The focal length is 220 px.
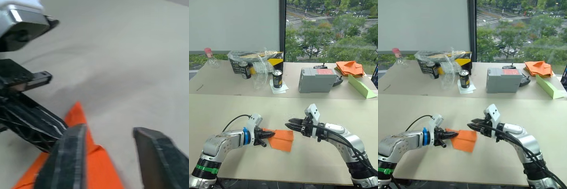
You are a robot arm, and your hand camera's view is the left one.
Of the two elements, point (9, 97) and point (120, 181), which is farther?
point (9, 97)

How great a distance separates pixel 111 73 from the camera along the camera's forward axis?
242 millimetres

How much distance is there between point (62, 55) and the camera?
30.1 centimetres

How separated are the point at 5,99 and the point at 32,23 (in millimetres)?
65

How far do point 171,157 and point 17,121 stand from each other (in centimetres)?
13.7

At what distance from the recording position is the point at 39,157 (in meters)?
0.193

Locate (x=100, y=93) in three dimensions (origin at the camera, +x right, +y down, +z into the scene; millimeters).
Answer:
(6, 0, 222)

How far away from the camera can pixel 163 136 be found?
3.30 inches

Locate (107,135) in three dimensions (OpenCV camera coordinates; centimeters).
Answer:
(1.0, 3.3, 18.0)

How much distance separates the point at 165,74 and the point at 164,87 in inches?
0.70

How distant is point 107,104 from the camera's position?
20.8 cm

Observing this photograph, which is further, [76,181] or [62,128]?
[62,128]

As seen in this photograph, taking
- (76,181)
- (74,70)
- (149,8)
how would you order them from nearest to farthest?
(76,181)
(74,70)
(149,8)

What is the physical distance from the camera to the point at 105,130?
0.604ft

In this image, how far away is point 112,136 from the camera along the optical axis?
0.178 meters

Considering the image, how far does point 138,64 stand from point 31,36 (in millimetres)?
116

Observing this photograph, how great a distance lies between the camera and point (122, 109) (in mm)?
198

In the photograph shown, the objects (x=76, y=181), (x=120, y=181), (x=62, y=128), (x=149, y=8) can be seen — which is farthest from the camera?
(x=149, y=8)

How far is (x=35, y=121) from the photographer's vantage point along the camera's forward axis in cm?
17.8

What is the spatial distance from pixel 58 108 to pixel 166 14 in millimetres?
194

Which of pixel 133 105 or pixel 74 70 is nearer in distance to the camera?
pixel 133 105

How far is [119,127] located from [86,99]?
5.2cm

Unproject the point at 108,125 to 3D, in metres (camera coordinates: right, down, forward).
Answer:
(0.012, 0.026, 0.188)
